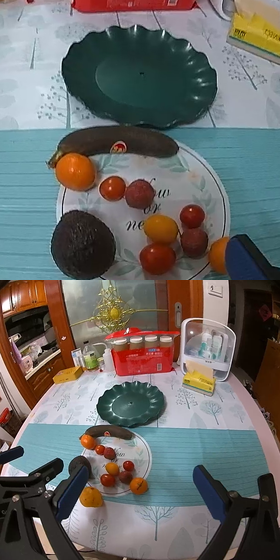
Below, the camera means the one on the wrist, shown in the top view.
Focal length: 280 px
Of the green plate at pixel column 138, row 76 and the fruits at pixel column 159, row 229, which sits deeper in the scene?
The green plate

Can you estimate how wide the fruits at pixel column 159, row 229 actually is? Roughly is fine.
4 centimeters

Measure the straight-line distance from the fruits at pixel column 159, row 229 to the green plate at pixel column 138, row 76. Roughly is fine.
25 centimeters

